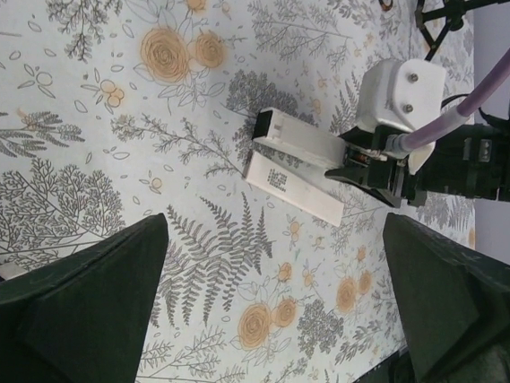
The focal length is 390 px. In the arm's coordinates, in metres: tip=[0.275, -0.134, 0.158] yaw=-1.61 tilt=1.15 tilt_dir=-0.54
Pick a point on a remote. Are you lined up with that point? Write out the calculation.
Remote: at (296, 190)
Going straight down, the gripper lands at: (110, 211)
Gap right in the image ~ 0.184 m
Gap up in the image ~ 0.016 m
Image right, in the arm's axes = (cos(yaw), sin(yaw)) = (cos(-1.61), sin(-1.61)) = (-0.039, -0.999)
Image up, in the arm's axes = (-sin(yaw), cos(yaw)) = (0.999, -0.039)
Move = gap right * image right + gap up * image up = 0.184 * (-0.039, -0.999) + 0.016 * (0.999, -0.039) = (0.009, -0.184) m
Goal = tip + move = (0.275, -0.134) + (0.009, -0.184) = (0.284, -0.318) m
Length of the move = sqrt(0.009**2 + (-0.184)**2) = 0.184 m
Lined up (within 0.02 m)? 0.184 >= 0.02, so no
